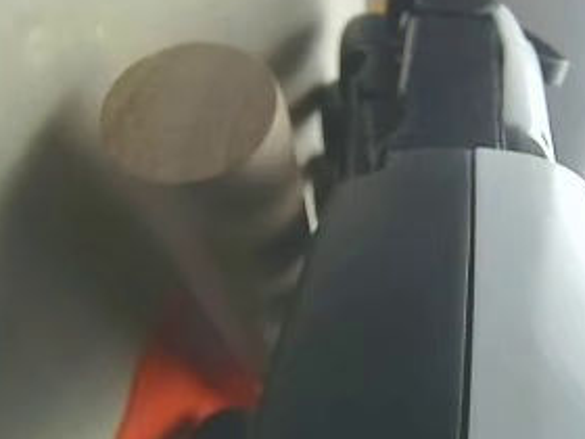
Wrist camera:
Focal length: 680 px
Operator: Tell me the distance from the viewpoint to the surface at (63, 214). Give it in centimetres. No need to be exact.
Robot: 11 cm
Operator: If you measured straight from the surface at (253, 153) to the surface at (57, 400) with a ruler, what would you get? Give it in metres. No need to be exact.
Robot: 0.07 m
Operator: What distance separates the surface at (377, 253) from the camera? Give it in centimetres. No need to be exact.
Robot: 7 cm
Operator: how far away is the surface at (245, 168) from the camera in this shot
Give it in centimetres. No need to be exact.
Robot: 9 cm
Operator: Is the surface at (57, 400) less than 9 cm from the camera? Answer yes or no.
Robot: no
